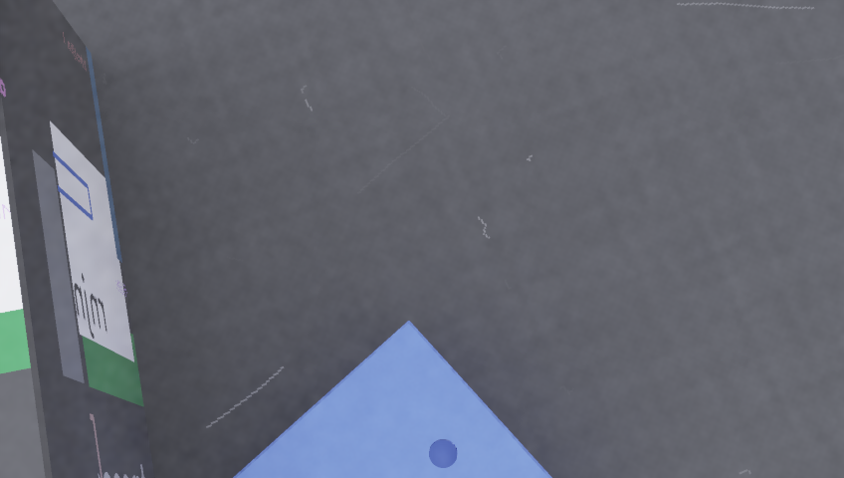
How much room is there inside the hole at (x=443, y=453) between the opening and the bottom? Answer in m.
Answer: 0.003 metres.
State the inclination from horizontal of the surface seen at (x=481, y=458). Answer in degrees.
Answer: 0°.
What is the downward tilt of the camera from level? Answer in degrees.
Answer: 78°.
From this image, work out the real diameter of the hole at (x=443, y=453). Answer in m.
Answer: 0.005 metres.
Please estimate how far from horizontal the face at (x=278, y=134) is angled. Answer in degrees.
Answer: 0°.
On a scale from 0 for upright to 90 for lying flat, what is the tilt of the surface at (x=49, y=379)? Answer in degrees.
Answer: 0°.
